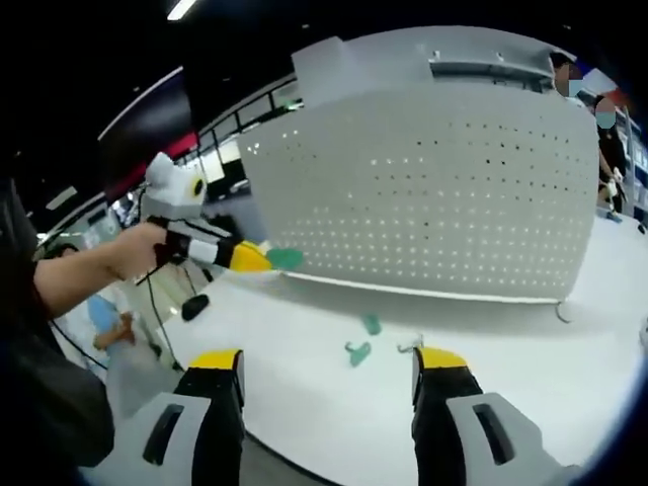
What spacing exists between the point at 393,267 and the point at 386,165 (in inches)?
7.50

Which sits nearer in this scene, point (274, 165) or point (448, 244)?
point (448, 244)

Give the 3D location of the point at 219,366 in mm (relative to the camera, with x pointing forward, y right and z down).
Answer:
(81, -51, 54)

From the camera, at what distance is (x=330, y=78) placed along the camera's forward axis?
6.809ft

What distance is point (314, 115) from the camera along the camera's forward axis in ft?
1.004

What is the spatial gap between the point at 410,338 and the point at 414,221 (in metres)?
0.193

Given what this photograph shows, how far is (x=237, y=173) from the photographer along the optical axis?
2641 mm

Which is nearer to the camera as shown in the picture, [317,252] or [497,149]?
[497,149]

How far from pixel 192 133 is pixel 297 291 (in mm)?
596

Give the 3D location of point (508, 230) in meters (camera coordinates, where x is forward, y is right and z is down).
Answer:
(0.249, 0.285, -0.032)

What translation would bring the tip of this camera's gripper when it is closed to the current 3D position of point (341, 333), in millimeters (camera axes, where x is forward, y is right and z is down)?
(230, 13, 91)

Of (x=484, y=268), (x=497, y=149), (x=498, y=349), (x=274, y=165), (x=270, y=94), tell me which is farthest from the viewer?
(x=270, y=94)

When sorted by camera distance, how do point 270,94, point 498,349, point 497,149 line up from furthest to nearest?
point 270,94
point 498,349
point 497,149

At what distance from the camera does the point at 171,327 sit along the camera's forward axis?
1.452ft

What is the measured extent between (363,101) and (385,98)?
3.3 cm

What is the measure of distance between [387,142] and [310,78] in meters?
2.815

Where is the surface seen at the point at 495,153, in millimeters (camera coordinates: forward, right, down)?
(208, 235, -136)

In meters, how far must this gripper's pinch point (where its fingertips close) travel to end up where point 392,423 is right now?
0.192

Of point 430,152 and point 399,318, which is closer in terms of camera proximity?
point 430,152

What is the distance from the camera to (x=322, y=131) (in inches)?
12.44

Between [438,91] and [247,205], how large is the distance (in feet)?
7.723

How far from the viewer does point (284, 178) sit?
1.320ft

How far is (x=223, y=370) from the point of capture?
78 millimetres

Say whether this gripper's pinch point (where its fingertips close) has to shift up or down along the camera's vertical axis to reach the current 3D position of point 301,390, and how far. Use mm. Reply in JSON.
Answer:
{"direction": "down", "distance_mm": 154}

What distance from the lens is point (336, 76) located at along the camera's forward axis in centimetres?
204.5

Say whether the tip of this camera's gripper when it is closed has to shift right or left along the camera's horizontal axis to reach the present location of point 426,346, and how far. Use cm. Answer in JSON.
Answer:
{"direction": "right", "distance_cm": 14.5}

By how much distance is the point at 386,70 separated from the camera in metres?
1.866
